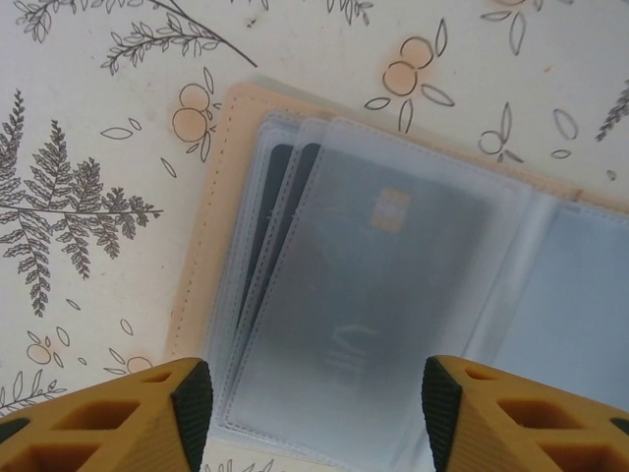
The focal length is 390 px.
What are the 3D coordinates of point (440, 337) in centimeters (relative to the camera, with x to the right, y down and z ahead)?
(3.8, 3.1, 11.7)

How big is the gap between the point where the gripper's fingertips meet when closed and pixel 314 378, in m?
0.031

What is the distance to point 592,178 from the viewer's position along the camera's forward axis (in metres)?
0.111

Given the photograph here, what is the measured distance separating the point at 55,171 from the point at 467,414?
127mm

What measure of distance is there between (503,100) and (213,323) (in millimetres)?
107

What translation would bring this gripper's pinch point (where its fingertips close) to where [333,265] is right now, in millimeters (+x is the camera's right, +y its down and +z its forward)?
(5, -26, 18)

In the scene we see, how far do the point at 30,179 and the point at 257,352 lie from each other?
0.286ft

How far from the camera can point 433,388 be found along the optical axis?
0.288 ft

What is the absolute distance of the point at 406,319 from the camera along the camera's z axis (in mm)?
115

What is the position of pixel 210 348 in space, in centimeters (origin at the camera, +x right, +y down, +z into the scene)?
(-3.3, 3.6, 12.2)

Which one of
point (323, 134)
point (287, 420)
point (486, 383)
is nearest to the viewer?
point (486, 383)

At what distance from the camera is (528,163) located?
4.35 inches

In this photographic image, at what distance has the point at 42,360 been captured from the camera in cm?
12.8

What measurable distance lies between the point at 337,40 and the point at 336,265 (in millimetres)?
63

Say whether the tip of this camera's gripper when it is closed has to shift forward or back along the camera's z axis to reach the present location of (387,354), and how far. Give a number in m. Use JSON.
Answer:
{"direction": "forward", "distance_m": 0.025}

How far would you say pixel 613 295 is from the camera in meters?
0.115

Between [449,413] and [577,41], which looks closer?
[449,413]

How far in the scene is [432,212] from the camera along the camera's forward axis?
10.7 centimetres

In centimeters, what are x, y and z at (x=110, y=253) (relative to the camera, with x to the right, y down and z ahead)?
(-6.4, 0.6, 12.0)

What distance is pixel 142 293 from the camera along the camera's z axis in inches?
4.81

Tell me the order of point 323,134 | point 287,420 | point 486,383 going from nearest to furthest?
1. point 486,383
2. point 323,134
3. point 287,420

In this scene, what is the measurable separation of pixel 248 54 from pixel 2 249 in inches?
3.87

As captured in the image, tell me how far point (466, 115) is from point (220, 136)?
7.0 centimetres

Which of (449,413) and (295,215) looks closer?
(449,413)

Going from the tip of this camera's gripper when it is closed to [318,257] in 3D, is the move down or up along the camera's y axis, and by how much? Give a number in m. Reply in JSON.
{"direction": "up", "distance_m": 0.028}

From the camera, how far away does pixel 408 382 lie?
120mm

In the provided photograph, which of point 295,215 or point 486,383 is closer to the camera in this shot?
point 486,383
